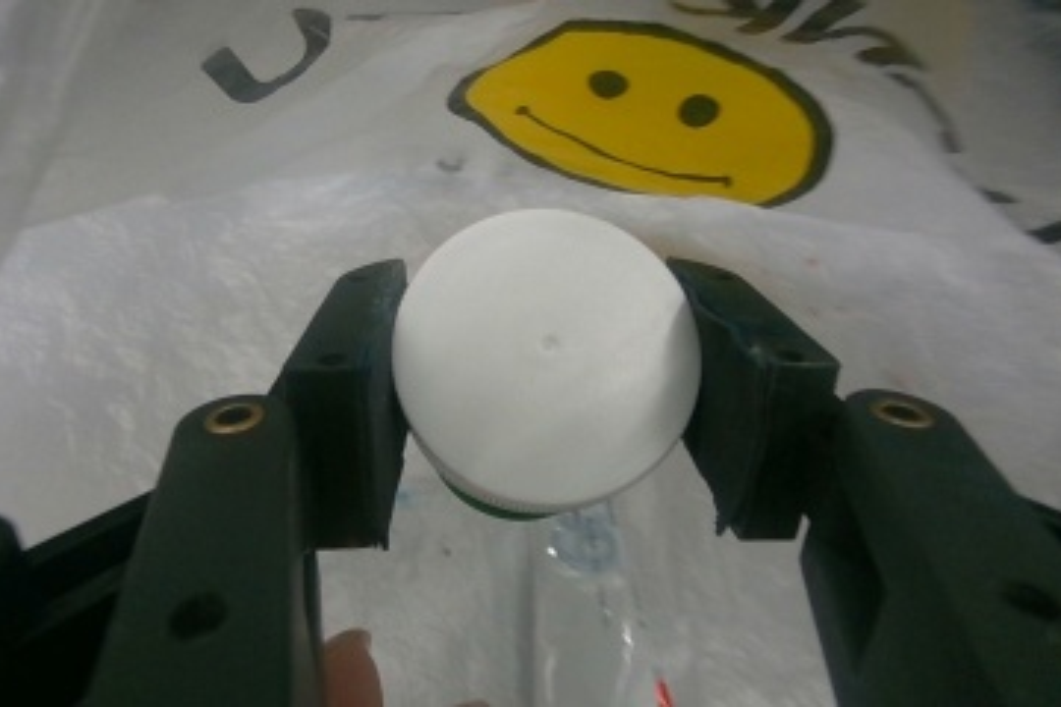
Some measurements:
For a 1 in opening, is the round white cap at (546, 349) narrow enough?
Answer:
no
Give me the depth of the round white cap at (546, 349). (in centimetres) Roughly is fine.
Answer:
8 cm
